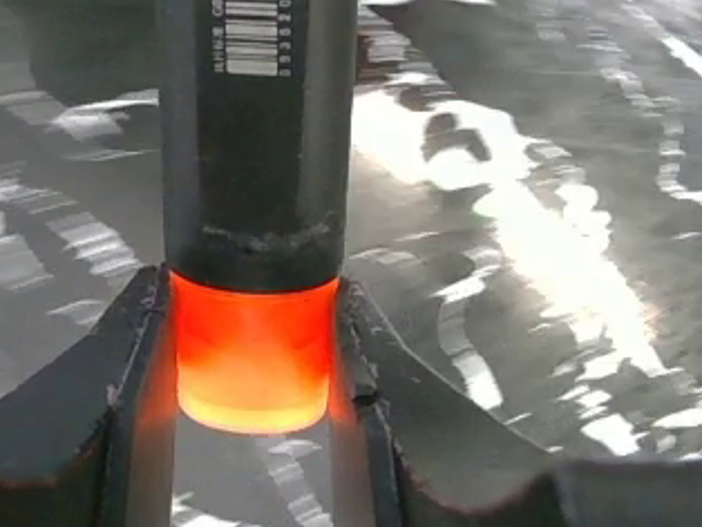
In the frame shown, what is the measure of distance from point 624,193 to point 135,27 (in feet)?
0.42

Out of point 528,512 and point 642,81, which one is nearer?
point 528,512

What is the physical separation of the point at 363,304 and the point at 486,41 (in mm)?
100

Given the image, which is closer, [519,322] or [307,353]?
[307,353]

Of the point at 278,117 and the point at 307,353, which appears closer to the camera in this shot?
the point at 278,117

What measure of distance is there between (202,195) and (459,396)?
4.9cm

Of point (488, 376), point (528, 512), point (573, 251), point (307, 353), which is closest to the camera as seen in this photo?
point (528, 512)

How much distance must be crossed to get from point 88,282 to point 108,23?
0.252 ft

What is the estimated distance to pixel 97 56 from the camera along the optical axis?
214 mm

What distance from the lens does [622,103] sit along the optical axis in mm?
207

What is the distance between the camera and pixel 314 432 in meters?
0.26

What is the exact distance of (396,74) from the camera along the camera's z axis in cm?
20.9

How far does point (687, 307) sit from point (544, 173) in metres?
0.05

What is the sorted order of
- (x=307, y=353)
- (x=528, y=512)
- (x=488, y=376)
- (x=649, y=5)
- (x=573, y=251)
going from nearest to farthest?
(x=528, y=512) < (x=307, y=353) < (x=649, y=5) < (x=573, y=251) < (x=488, y=376)

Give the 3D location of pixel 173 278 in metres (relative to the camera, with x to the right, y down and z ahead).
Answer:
(-0.028, 0.002, 0.135)

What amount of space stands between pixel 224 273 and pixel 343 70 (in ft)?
0.12

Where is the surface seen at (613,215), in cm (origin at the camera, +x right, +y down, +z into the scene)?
(6.4, -1.2, 22.0)

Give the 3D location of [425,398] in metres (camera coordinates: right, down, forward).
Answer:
(0.007, 0.014, 0.092)

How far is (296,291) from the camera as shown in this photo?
0.13 m

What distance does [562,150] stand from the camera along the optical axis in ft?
0.70

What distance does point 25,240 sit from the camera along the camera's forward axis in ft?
0.79

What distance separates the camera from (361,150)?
8.63 inches

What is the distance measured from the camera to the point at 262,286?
130 millimetres
